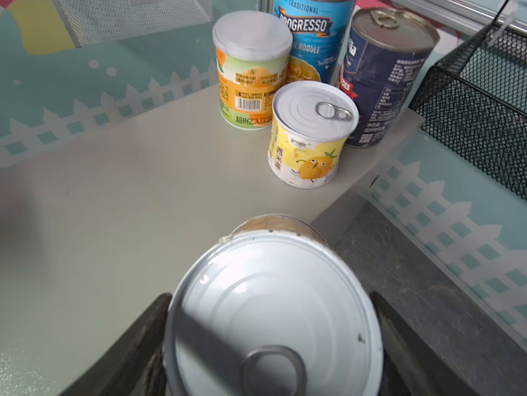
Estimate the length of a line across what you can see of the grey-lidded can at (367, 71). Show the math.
Physical span ~ 6.5 cm
Edges: (344, 59), (408, 94)
Span in pixels = sqrt((408 - 344)**2 + (94 - 59)**2) = 73 px
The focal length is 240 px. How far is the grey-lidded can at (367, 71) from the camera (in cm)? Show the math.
Depth = focal length * physical span / span in pixels = 240 * 6.5 / 73 = 21.4 cm
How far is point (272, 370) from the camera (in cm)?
8.0
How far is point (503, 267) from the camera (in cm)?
49.5
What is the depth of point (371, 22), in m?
0.214
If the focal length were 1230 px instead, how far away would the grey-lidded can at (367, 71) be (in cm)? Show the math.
Depth = focal length * physical span / span in pixels = 1230 * 6.5 / 73 = 109.5 cm
